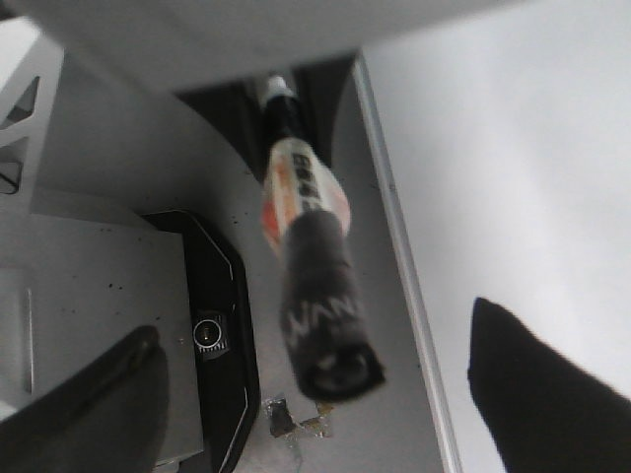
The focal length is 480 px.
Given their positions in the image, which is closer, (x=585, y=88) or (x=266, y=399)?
(x=585, y=88)

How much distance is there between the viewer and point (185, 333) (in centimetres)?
83.2

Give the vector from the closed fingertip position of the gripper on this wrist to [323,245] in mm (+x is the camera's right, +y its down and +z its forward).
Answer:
(0, -27, 10)

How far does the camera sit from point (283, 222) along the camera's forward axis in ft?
0.46

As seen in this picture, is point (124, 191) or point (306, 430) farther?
point (124, 191)

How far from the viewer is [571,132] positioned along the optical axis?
299 millimetres

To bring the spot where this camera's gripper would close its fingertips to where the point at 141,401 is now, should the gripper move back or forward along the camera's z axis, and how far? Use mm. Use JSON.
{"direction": "back", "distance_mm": 18}

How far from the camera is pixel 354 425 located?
3.317ft

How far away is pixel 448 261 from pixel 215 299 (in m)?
0.64

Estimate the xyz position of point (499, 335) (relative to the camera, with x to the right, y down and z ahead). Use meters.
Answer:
(0.038, 0.023, 0.100)

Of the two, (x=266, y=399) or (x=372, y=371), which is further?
(x=266, y=399)

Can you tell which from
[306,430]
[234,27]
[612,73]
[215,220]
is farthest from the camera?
[215,220]

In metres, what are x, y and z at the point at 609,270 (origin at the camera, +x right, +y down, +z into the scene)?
(0.170, 0.026, 0.281)

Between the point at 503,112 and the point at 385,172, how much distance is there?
0.12m

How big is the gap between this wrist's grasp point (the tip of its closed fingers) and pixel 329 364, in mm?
15

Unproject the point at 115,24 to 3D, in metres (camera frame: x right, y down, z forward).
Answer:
(-0.037, -0.037, 0.091)

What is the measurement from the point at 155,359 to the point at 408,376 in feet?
3.29

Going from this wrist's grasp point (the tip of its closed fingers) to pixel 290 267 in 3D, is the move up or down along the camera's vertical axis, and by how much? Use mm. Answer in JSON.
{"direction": "up", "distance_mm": 21}

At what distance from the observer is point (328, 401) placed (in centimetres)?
10.5

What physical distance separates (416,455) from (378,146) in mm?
793

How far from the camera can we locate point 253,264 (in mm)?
1099

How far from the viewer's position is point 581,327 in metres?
0.29

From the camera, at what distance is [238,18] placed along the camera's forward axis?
94 mm

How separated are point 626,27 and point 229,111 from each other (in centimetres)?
24.7

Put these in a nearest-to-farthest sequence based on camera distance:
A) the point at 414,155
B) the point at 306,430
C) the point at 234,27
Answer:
the point at 234,27 → the point at 414,155 → the point at 306,430

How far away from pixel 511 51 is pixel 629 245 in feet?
0.48

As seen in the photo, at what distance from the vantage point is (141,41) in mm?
96
